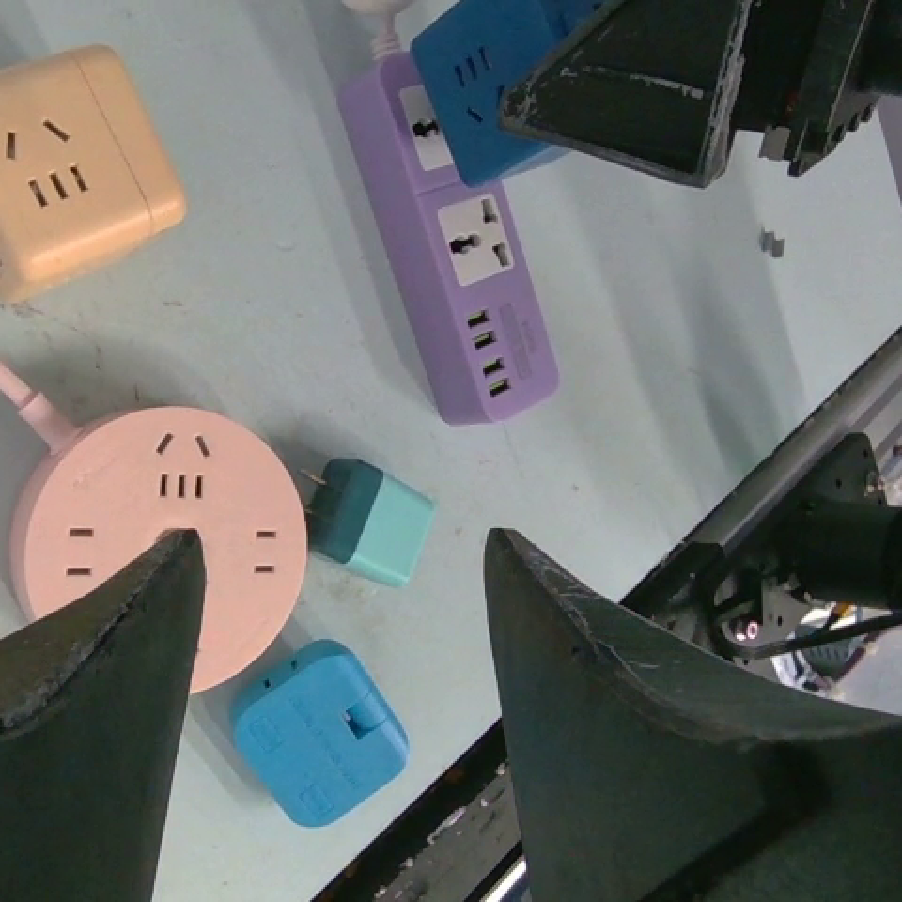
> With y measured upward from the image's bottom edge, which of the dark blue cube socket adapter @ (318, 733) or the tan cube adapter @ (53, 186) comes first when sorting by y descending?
the tan cube adapter
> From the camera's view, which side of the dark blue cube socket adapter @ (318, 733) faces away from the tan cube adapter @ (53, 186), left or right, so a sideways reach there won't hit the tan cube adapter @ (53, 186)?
right
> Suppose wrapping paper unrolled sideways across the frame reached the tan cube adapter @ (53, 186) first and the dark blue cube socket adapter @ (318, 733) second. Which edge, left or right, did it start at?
left
